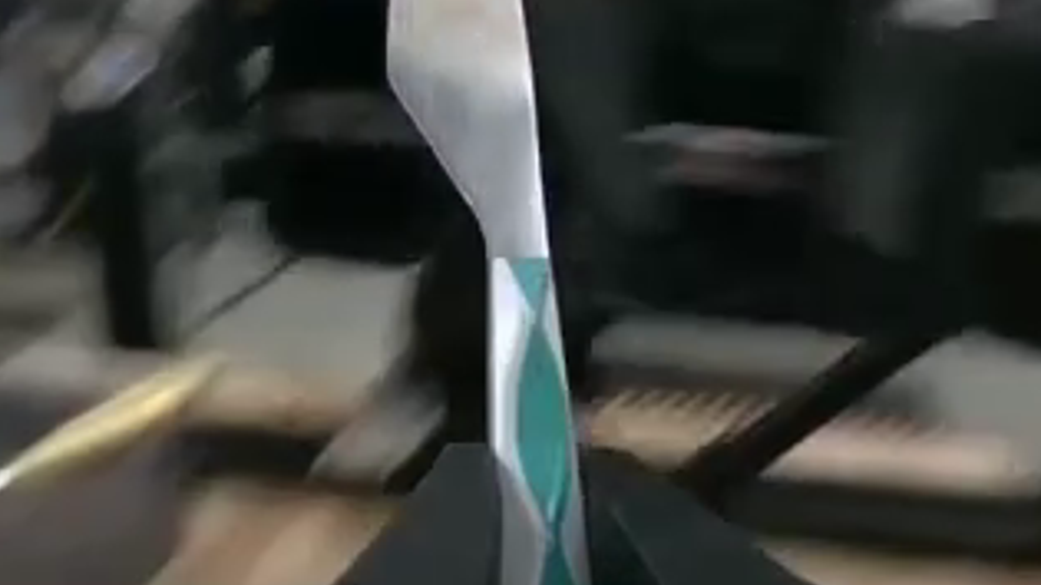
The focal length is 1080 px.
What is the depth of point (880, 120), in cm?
19.4
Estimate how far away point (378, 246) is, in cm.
23.1
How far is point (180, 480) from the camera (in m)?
0.594
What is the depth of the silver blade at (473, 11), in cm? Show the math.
Physical span ≈ 1.7 cm
Opposite edges: (392, 22), (520, 6)
Apparent span = √((520 - 392)² + (22 - 6)²) = 129 px
Depth = focal length · physical span / apparent span = 1080 · 1.7 / 129 = 14.2 cm
